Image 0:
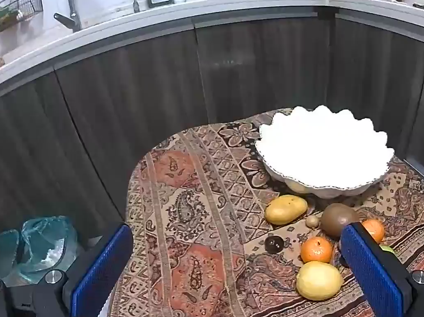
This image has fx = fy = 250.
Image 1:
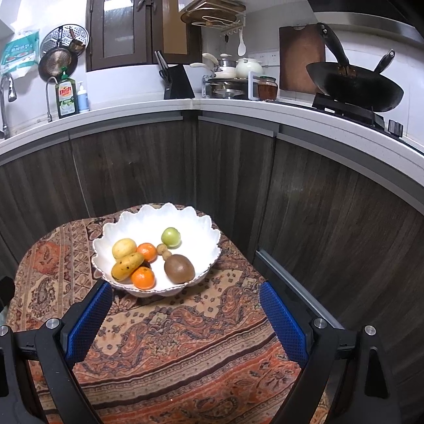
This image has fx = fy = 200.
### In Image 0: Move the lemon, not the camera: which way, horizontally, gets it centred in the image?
left

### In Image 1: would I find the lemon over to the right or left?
left

